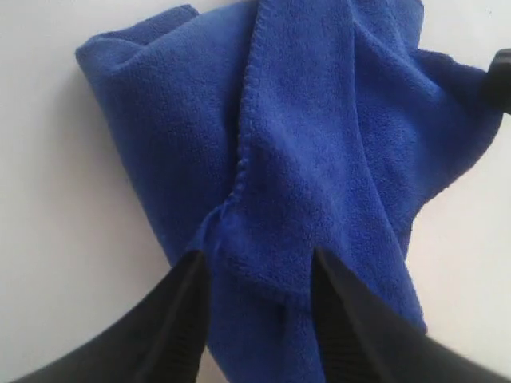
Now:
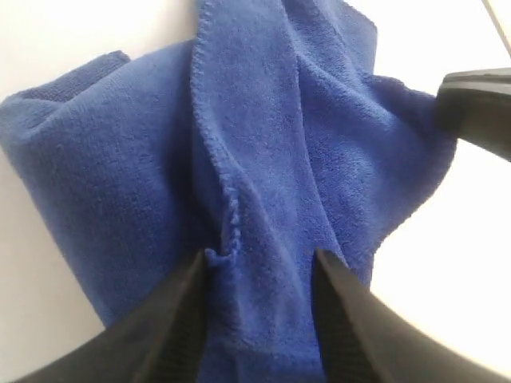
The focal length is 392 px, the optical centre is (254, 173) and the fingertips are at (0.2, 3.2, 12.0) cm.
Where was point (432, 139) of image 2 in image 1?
[477, 113]
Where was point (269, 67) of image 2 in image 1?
[328, 28]
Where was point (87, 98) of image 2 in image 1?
[168, 41]
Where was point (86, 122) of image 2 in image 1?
[168, 62]
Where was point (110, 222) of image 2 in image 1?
[184, 156]
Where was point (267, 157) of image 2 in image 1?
[318, 115]
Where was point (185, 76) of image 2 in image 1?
[250, 30]
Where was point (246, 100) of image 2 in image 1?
[304, 57]
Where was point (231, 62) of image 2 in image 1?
[294, 20]
